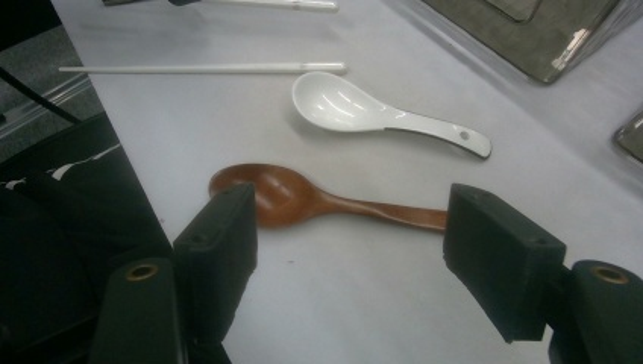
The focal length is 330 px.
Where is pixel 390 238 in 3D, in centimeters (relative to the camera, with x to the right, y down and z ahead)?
(4.1, 3.4, 19.6)

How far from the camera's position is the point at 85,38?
0.30 metres

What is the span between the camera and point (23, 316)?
0.675 ft

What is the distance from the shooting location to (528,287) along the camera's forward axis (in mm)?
69

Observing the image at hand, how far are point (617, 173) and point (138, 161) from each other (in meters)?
0.32

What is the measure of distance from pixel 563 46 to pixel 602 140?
65mm

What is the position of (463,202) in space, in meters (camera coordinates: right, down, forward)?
(0.039, 0.006, 0.090)

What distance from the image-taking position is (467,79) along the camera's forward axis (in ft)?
0.79

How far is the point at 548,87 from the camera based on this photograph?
23.0 centimetres

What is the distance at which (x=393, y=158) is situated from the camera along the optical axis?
0.717 feet

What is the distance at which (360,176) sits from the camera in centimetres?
21.5

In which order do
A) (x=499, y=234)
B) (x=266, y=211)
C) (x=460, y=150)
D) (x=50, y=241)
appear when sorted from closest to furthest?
(x=499, y=234)
(x=266, y=211)
(x=460, y=150)
(x=50, y=241)

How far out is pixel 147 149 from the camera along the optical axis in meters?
0.24

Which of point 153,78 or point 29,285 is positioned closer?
point 29,285

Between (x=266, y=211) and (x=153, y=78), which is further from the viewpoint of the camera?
(x=153, y=78)

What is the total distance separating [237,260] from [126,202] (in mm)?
234

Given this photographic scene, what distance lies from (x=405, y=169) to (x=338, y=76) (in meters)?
0.09

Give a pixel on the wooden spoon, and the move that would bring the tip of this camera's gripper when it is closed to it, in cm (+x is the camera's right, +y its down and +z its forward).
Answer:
(304, 199), offset (-1.9, 0.4, 8.4)
